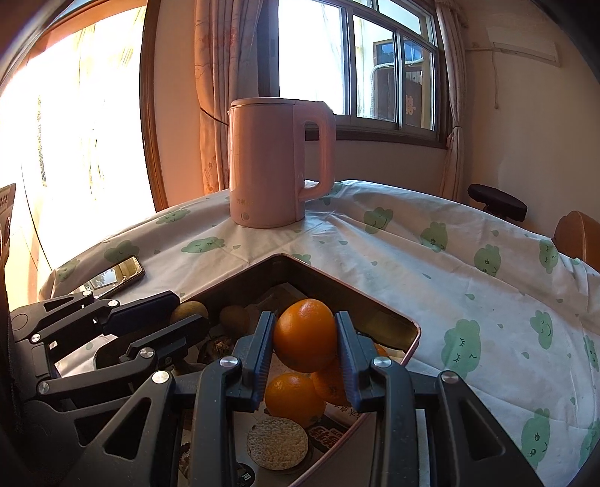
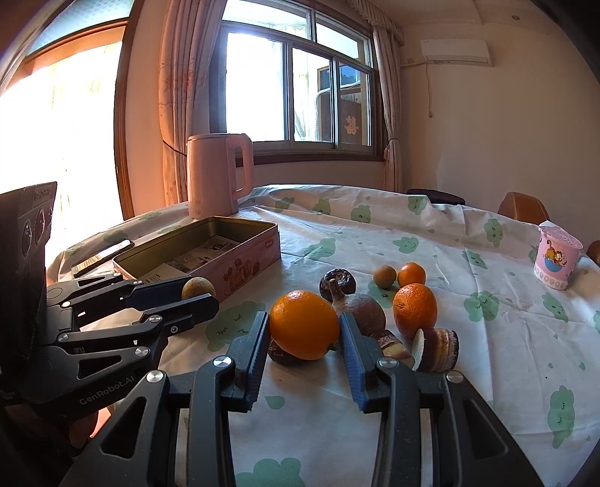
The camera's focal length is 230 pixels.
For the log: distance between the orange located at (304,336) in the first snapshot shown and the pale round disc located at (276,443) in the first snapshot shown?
~6.3 centimetres
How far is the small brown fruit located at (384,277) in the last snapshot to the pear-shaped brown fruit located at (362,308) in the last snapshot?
My estimate is 10.2 centimetres.
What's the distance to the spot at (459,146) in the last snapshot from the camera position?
The spot at (459,146) in the last snapshot sits about 176.9 centimetres away.
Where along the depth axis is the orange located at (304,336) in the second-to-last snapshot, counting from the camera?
It's roughly 10.1 centimetres from the lens.
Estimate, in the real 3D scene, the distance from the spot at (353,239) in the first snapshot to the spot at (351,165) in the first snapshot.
About 115.3 centimetres apart.
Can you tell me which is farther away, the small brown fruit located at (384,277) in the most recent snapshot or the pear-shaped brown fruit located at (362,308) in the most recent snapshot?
It would be the small brown fruit.
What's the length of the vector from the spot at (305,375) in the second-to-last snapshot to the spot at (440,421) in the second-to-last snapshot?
Somewhere around 9.7 centimetres.
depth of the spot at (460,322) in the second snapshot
Roughly 18.3 centimetres from the viewpoint.
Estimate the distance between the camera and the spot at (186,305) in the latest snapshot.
12.7 centimetres, roughly.
